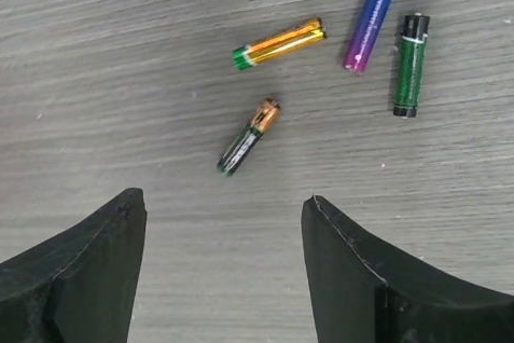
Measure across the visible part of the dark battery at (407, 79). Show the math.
True size ≈ 4.3 cm
Opposite edges: (402, 117), (417, 13)
Apparent size = √((417 - 402)² + (117 - 13)²) = 105 px
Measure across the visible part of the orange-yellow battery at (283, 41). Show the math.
True size ≈ 4.2 cm
Opposite edges: (233, 61), (323, 27)
Apparent size = √((323 - 233)² + (61 - 27)²) = 96 px
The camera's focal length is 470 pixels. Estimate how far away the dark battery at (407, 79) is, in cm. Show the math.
Distance = focal length × true size / apparent size = 470 × 4.3 / 105 = 19.2 cm
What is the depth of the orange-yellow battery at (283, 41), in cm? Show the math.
Distance = focal length × true size / apparent size = 470 × 4.2 / 96 = 20.6 cm
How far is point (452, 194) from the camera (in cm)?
21.2
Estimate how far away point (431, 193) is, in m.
0.214
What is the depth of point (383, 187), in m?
0.219
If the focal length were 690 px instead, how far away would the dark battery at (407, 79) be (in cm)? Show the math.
Distance = focal length × true size / apparent size = 690 × 4.3 / 105 = 28.3 cm
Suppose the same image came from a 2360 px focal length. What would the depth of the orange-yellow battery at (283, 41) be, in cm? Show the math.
Distance = focal length × true size / apparent size = 2360 × 4.2 / 96 = 103.2 cm
